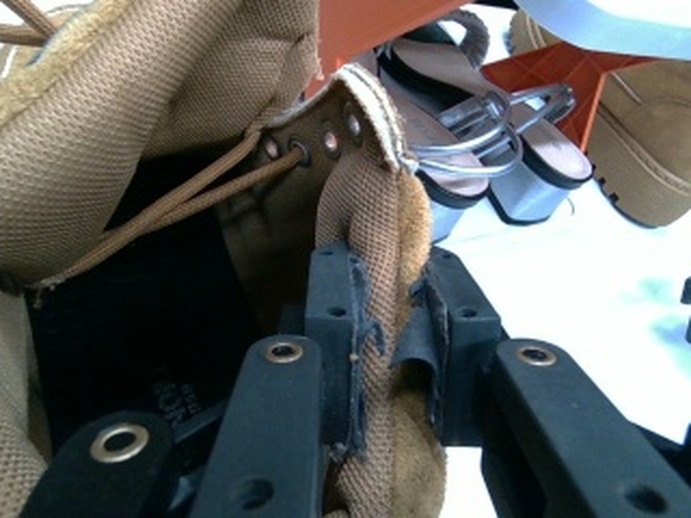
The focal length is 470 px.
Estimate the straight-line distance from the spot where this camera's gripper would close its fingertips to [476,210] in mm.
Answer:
238

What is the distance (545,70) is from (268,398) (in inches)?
15.97

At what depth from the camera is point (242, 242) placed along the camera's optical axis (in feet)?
0.586

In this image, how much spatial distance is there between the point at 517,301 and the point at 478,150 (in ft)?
0.371

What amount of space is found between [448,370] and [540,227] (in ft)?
0.990

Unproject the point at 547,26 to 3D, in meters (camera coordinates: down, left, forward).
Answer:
(-0.070, -0.061, 0.142)

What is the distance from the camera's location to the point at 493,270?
0.321m

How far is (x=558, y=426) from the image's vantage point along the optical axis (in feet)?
0.183

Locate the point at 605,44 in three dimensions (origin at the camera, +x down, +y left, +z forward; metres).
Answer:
(-0.067, -0.081, 0.145)

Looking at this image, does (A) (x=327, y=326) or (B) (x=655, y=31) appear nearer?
(A) (x=327, y=326)

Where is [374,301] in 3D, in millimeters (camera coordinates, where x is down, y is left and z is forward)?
(8, -6, 92)

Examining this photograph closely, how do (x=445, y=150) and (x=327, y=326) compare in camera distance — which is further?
(x=445, y=150)

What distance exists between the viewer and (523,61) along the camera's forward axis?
1.308 ft

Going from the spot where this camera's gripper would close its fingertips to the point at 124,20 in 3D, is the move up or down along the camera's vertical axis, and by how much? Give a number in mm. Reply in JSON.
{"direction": "up", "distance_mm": 50}

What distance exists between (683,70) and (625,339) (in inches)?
8.69

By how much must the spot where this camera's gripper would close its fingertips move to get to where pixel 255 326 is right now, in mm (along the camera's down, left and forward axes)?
(19, 43, 67)

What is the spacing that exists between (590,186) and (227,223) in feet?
1.228

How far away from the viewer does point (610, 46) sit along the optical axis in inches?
5.79

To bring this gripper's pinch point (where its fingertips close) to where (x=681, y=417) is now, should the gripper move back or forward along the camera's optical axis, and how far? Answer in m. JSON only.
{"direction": "forward", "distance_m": 0.208}

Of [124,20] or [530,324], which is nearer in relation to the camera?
[124,20]

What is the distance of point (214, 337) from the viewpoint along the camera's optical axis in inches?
6.89

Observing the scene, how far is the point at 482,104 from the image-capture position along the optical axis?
28.2cm

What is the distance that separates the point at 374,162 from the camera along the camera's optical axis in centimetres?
10.0

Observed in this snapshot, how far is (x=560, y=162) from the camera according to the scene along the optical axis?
0.310 metres

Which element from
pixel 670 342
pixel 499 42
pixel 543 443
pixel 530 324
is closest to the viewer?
pixel 543 443

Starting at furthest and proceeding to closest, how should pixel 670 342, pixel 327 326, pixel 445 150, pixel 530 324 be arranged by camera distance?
pixel 670 342, pixel 530 324, pixel 445 150, pixel 327 326

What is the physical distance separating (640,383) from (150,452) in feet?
1.175
